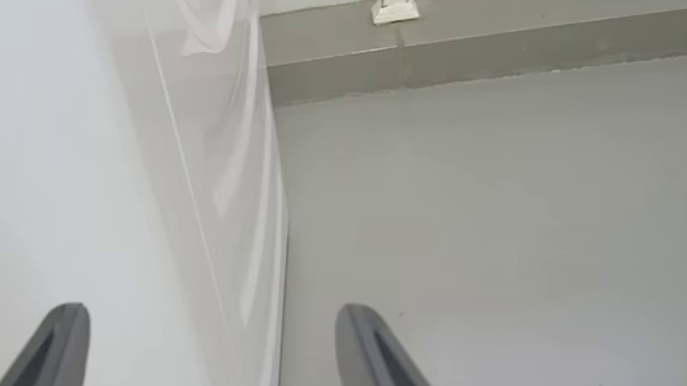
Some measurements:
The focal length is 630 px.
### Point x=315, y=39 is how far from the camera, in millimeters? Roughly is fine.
About 1040 mm.

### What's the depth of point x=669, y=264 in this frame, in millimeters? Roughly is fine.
About 660 mm.

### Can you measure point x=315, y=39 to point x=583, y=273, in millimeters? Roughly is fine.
About 568 mm.

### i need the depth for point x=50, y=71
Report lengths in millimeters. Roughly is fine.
About 211 mm.

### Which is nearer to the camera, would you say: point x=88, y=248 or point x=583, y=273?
Point x=88, y=248.

